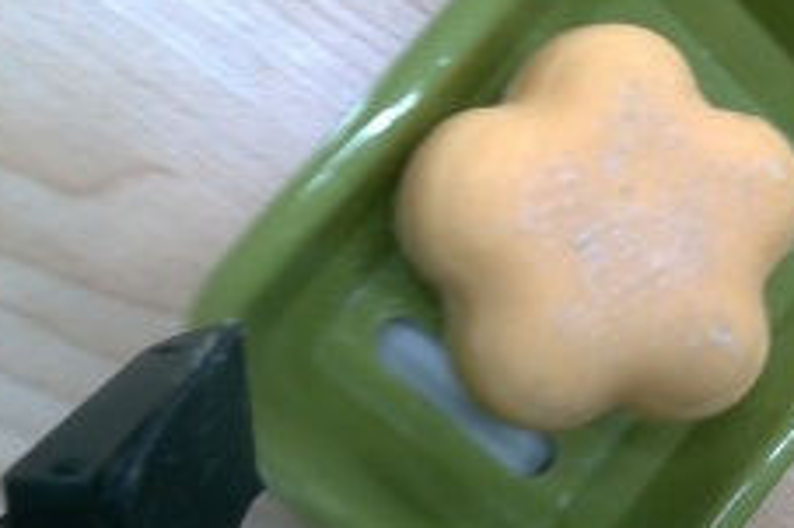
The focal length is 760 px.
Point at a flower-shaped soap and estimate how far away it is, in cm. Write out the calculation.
Position in the image: (603, 225)
Edge pixels: (454, 363), (771, 126)
Apparent span = sqrt((771 - 454)^2 + (363 - 126)^2) = 396 px
Actual span ≈ 6.5 cm
Distance from the camera = focal length * actual span / apparent span = 760 * 6.5 / 396 = 12.5 cm
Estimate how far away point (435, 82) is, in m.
0.11
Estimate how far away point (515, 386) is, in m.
0.12
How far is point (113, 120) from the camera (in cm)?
14.0
